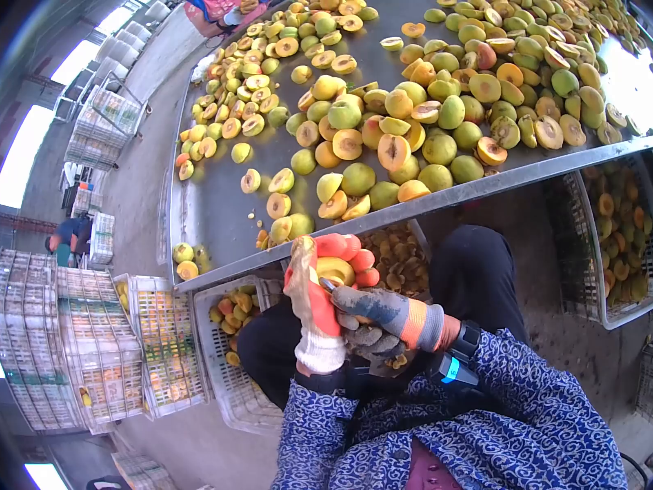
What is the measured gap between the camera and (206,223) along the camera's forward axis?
25.58 inches

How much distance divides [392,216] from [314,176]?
22.7cm

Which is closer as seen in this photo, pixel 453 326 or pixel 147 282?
pixel 453 326

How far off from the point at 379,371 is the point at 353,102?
2.607 ft

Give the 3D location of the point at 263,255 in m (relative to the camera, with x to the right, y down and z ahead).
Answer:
(-0.122, 0.019, 0.479)

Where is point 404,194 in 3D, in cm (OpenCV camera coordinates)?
(12.1, -8.0, 37.5)

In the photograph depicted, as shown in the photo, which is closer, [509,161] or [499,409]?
[499,409]

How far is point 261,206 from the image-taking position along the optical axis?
57.0cm

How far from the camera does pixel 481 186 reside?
1.059 ft

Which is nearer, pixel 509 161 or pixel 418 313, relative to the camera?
pixel 418 313

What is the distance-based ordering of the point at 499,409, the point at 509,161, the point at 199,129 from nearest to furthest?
the point at 499,409 < the point at 509,161 < the point at 199,129

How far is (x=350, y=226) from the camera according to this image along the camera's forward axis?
407 millimetres

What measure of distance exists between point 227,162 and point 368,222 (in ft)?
1.614

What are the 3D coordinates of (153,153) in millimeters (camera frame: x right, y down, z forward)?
(-1467, -769, 1644)

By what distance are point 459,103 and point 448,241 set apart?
0.253 m

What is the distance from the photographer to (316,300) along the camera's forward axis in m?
0.290

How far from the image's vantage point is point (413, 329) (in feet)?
0.868

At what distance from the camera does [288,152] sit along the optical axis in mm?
556

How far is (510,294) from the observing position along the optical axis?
0.863 feet

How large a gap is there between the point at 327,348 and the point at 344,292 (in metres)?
0.087

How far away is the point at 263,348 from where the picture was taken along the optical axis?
458 mm

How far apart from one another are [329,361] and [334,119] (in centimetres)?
41.3

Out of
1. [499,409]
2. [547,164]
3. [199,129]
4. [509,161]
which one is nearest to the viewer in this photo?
[499,409]
